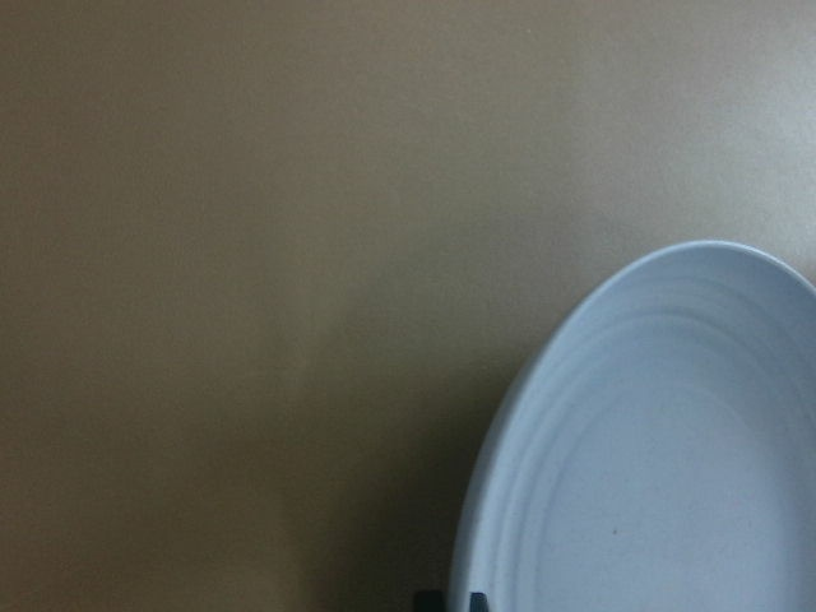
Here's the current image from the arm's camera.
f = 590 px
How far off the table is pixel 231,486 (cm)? About 0.0 cm.
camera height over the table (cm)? About 18.6 cm.
